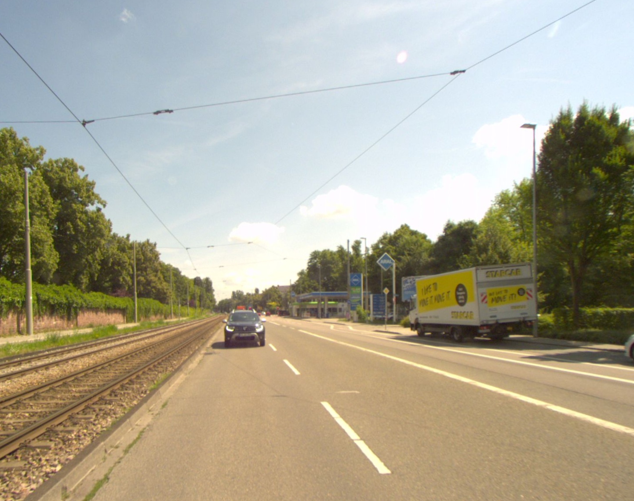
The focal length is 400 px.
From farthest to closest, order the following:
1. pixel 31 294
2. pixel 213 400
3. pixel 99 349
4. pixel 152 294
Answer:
1. pixel 152 294
2. pixel 31 294
3. pixel 99 349
4. pixel 213 400

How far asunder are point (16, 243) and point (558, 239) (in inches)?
1336

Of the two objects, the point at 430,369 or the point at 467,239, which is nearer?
the point at 430,369

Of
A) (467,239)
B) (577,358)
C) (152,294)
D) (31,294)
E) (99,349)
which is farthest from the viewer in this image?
(152,294)

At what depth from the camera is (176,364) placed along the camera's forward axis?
1176cm

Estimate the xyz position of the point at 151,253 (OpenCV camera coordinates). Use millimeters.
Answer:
(-31692, 436, 72457)

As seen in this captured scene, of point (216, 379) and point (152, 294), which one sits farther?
point (152, 294)

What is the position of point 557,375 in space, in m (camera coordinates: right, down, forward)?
(5.81, 3.16, 10.65)

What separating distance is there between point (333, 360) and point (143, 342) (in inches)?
507

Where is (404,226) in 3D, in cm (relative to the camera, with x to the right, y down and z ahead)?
(1438, -373, 7558)

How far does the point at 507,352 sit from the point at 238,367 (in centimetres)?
1139

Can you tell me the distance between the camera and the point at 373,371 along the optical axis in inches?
424

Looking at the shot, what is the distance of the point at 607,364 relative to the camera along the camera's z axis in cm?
1309

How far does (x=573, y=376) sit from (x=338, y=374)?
18.4 ft

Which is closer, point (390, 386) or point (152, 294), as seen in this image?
point (390, 386)

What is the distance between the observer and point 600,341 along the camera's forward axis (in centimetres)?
1794

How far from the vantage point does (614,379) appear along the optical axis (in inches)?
402

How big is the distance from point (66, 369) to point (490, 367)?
487 inches

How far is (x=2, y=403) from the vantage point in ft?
21.5

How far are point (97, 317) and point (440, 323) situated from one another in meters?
30.5

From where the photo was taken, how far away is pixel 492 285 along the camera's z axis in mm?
18652

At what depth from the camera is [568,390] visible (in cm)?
852

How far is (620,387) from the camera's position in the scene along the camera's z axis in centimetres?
911
